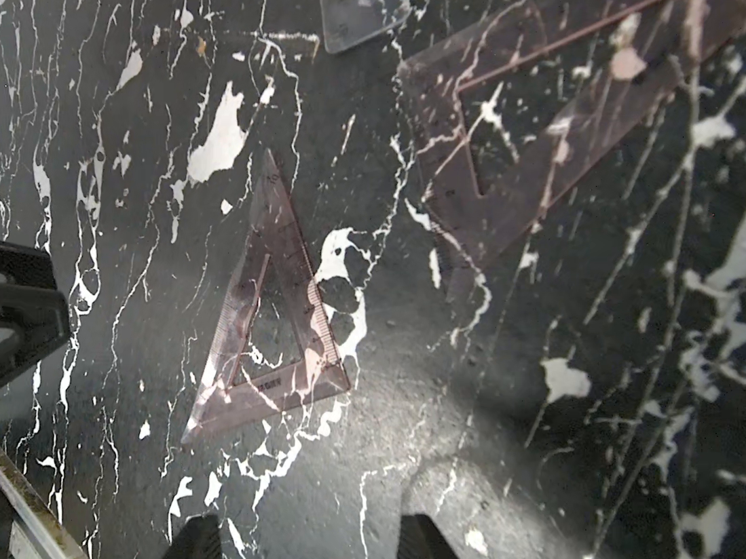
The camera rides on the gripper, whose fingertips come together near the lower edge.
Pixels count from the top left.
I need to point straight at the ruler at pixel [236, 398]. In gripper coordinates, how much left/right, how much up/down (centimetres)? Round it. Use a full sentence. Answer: In the gripper's own frame, pointing the fingers straight at the ruler at pixel [236, 398] calls for a shift of 3 centimetres to the left and 4 centimetres down.
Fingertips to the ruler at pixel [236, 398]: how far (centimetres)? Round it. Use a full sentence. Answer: The distance separating the ruler at pixel [236, 398] from the fingertips is 9 centimetres.
